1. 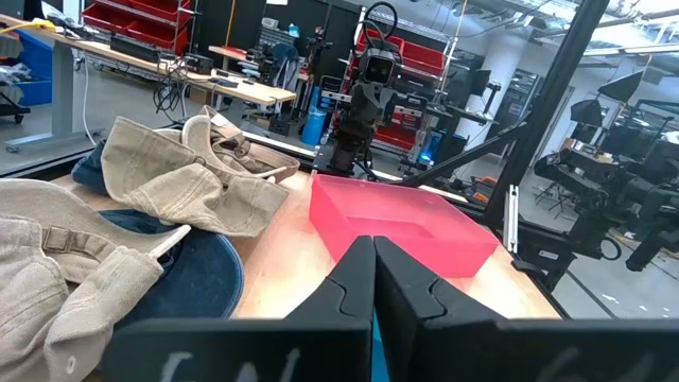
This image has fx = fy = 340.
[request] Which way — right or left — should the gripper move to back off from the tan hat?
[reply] Right.
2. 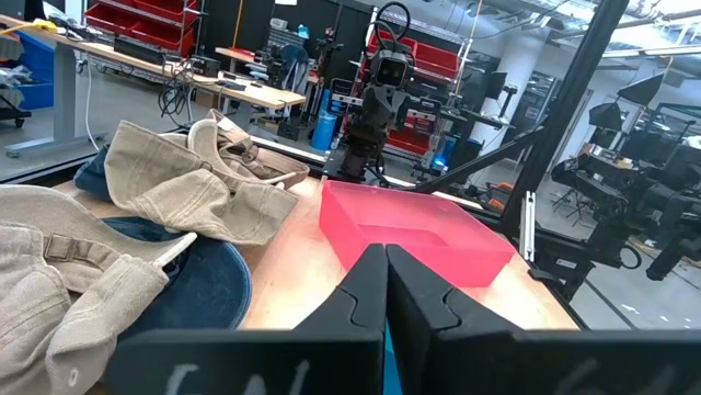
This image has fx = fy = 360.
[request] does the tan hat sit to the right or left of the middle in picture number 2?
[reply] Left.
